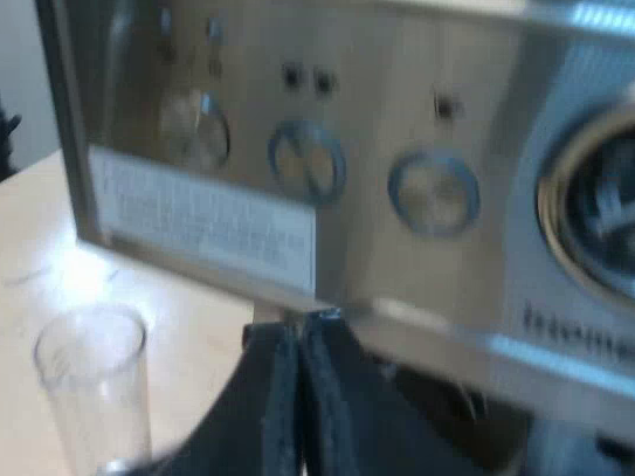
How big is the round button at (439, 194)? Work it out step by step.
Physical size ≈ 1.9 cm
Edge pixels: (390, 194), (477, 194)
Size in pixels = 477 − 390 = 87 px
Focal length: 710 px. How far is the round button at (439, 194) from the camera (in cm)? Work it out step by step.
Depth = focal length × physical size / size in pixels = 710 × 1.9 / 87 = 15.5 cm
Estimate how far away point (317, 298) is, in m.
0.182
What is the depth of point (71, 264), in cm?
58.3
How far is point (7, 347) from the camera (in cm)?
50.0
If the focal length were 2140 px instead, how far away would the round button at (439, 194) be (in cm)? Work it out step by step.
Depth = focal length × physical size / size in pixels = 2140 × 1.9 / 87 = 46.7 cm
